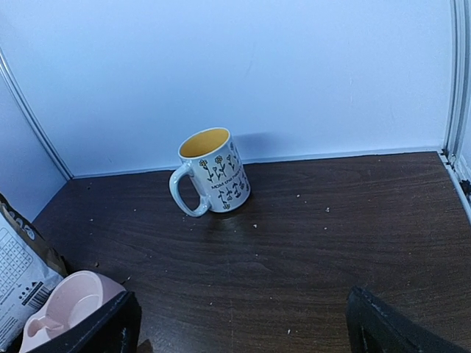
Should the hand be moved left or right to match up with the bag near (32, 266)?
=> left
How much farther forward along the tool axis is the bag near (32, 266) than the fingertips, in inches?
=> 6.1
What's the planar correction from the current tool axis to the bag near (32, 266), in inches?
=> 14.3 left, 7.2 down
